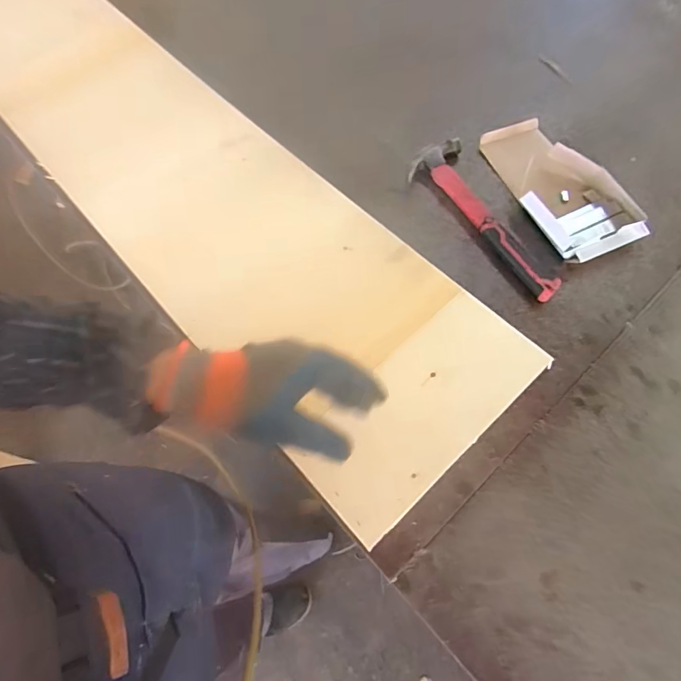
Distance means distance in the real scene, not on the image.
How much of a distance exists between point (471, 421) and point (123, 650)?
420 mm

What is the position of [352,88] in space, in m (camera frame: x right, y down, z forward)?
(0.034, -0.741, 1.320)

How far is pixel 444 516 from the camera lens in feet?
1.787

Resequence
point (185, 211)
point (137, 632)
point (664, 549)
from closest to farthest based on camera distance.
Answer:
point (137, 632)
point (664, 549)
point (185, 211)

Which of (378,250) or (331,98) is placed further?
(331,98)

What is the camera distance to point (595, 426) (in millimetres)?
575

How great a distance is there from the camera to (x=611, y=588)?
496 mm

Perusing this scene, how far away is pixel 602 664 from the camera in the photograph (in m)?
0.475

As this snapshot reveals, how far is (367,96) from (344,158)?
0.660 feet

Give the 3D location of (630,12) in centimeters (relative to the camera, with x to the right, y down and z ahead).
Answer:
(65.5, -74.1, 101.4)

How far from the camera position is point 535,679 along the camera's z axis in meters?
0.475

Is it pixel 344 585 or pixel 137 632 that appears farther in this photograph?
pixel 344 585

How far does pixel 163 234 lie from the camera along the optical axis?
76.6 centimetres

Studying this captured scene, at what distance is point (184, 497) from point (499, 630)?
418 millimetres

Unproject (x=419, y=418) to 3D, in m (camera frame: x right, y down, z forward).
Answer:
(0.101, 0.099, 0.569)

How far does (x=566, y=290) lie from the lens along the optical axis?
0.656 m

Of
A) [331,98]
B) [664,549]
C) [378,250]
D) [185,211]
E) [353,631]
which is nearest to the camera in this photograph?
[664,549]

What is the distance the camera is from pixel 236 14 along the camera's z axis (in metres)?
1.152

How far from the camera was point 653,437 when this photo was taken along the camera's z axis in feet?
1.845

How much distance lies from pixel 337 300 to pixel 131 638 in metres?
0.460

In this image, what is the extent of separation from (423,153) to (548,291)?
1.024ft

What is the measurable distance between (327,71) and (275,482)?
1.173m

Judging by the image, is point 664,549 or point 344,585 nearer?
point 664,549
